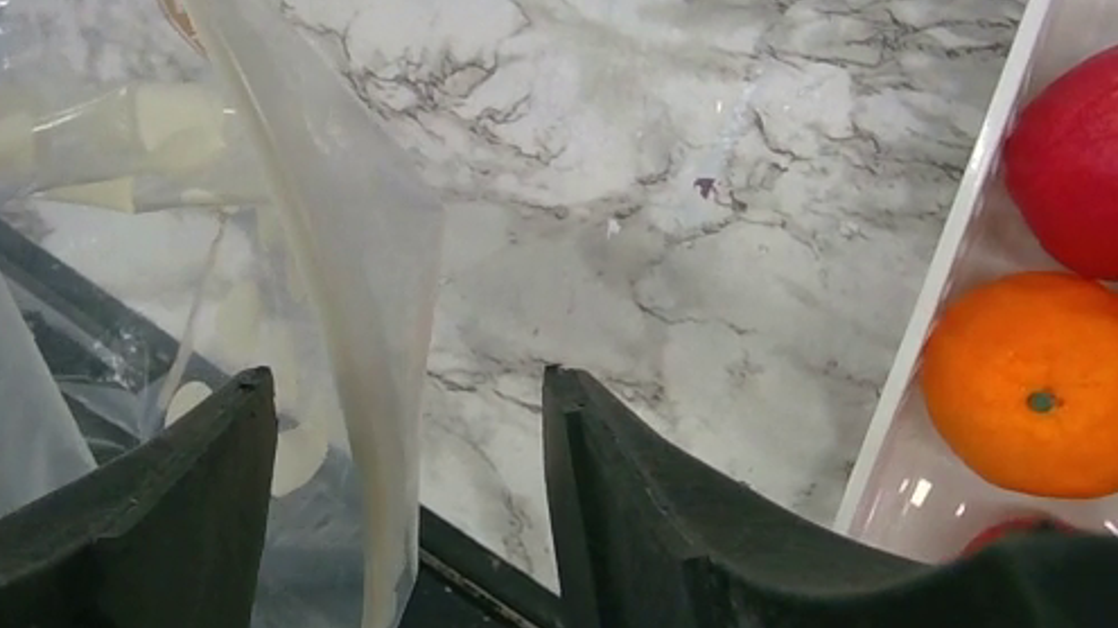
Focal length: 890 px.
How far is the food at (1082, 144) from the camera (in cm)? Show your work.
Real size ≈ 6.7 cm
Endpoints: (1082, 64), (1082, 274)
Apparent size = 274 - 64 = 210 px
Depth = focal length * real size / apparent size = 890 * 6.7 / 210 = 28.4 cm
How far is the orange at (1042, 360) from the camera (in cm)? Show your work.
Real size ≈ 7.1 cm
Endpoints: (1042, 274), (1042, 495)
Apparent size = 495 - 274 = 221 px
Depth = focal length * real size / apparent size = 890 * 7.1 / 221 = 28.6 cm
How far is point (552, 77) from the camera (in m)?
0.43
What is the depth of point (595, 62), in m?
0.42
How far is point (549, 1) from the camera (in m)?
0.43
